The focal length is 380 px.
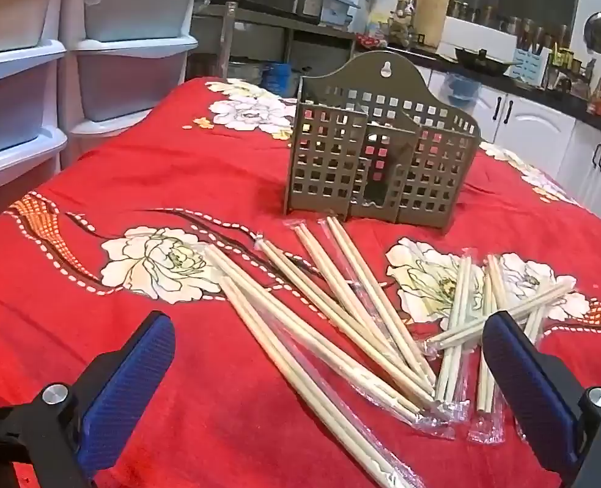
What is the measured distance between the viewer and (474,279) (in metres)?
0.305

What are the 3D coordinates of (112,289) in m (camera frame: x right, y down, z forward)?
(-0.124, 0.032, 0.227)

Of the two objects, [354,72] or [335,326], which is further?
[354,72]

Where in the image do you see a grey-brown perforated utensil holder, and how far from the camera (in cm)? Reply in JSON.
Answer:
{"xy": [379, 154], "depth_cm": 33.3}

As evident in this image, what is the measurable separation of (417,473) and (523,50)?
8.239 feet

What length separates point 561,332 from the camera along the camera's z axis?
243 millimetres

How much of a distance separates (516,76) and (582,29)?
62.3cm

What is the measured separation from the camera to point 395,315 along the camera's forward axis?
0.801ft

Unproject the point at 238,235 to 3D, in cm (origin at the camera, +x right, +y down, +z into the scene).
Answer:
(-5.1, -0.7, 30.7)

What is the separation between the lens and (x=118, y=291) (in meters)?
0.226

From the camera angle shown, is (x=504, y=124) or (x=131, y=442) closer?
(x=131, y=442)

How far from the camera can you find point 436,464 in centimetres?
15.2

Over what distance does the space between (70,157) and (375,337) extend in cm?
69.1

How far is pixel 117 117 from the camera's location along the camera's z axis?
68.6cm

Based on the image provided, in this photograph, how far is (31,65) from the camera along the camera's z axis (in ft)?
1.411

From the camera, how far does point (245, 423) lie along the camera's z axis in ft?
0.536

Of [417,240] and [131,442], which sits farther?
[417,240]

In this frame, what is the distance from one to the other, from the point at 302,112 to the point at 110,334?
0.758 feet
